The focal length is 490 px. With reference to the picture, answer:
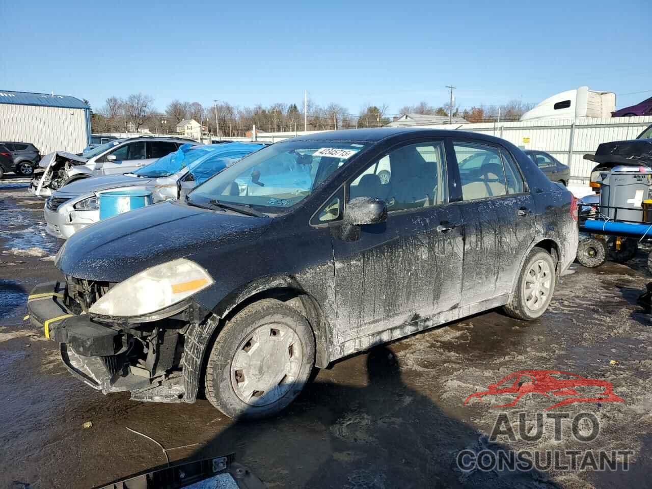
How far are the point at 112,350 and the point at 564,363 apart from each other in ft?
11.4

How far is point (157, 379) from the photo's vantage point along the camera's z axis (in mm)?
2812

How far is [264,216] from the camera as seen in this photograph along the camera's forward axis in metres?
3.18

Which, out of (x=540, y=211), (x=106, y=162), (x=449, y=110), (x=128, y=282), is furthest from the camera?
(x=449, y=110)

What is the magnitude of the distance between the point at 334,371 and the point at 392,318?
0.68m

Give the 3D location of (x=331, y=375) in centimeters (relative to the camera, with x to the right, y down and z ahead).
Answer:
(4, 102, 378)

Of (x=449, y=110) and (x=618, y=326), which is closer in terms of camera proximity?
(x=618, y=326)

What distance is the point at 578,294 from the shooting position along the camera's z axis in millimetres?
6098

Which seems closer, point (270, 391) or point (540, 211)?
point (270, 391)

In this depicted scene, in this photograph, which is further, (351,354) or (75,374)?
(351,354)

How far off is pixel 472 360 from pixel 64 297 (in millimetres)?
3167

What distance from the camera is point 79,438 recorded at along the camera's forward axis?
2938 mm

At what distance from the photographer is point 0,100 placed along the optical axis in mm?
28938

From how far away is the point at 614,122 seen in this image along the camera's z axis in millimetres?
19734

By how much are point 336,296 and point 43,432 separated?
199 cm

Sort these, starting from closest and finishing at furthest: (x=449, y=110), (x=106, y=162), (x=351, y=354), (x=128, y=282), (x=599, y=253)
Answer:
(x=128, y=282) → (x=351, y=354) → (x=599, y=253) → (x=106, y=162) → (x=449, y=110)

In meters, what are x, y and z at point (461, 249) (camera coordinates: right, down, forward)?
(1.10, 0.04, 3.96)

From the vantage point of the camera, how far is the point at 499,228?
14.0 ft

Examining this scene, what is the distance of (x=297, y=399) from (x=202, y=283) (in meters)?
1.21

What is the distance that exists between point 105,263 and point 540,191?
3990 mm

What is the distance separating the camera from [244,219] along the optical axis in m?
3.18

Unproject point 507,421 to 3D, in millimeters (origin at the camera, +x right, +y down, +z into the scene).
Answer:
(1189, 1159, 3184)

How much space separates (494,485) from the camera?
2.58 metres
